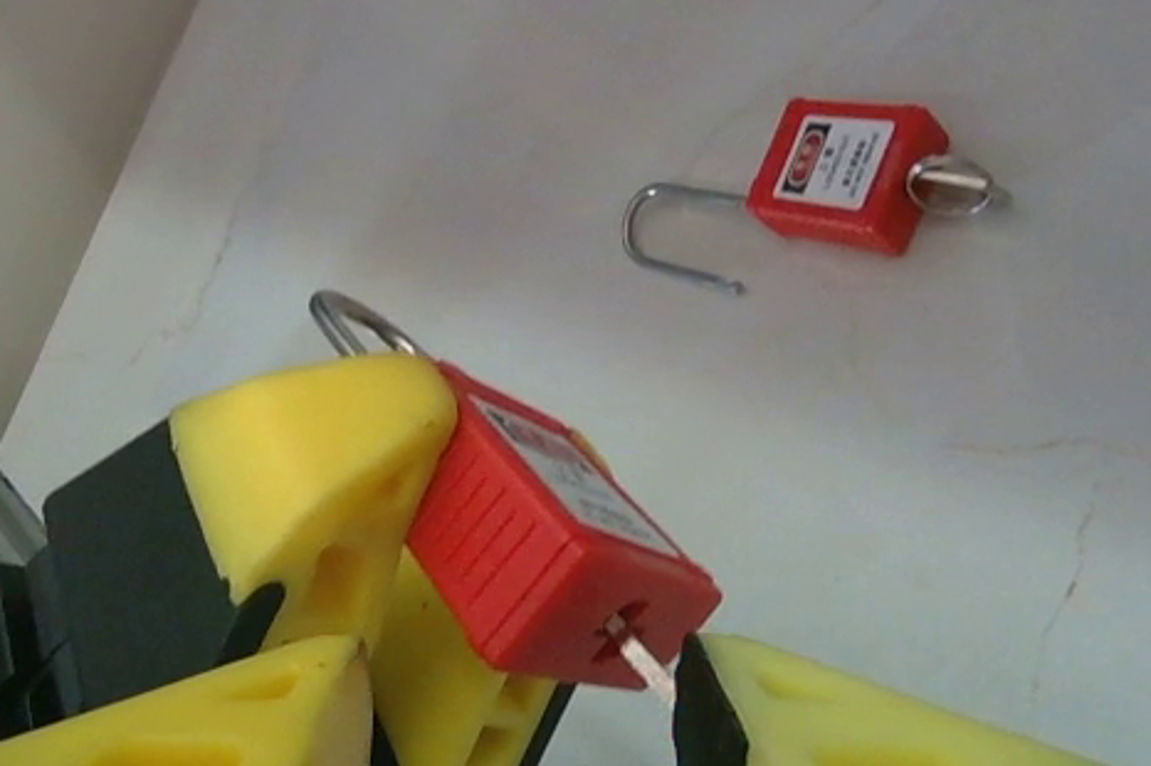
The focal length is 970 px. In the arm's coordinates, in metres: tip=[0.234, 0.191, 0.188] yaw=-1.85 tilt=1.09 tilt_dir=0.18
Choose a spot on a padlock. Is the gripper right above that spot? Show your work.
Padlock: at (850, 174)
Where the gripper would land: (1039, 753)
Error right in the image ≈ -0.012 m
Error up in the image ≈ 0.151 m
Image right, in the arm's axes = (cos(yaw), sin(yaw)) = (cos(-1.85), sin(-1.85)) = (-0.276, -0.961)
Image up, in the arm's axes = (-sin(yaw), cos(yaw)) = (0.961, -0.276)
Move = error right × image right + error up × image up = -0.012 × (-0.276, -0.961) + 0.151 × (0.961, -0.276) = (0.148, -0.030) m
New position = tip + move = (0.234, 0.191) + (0.148, -0.030) = (0.382, 0.161) m
Distance to move = √(0.148² + (-0.030)²) = 0.151 m
Lined up (within 0.02 m)? 0.151 ≥ 0.02, so no
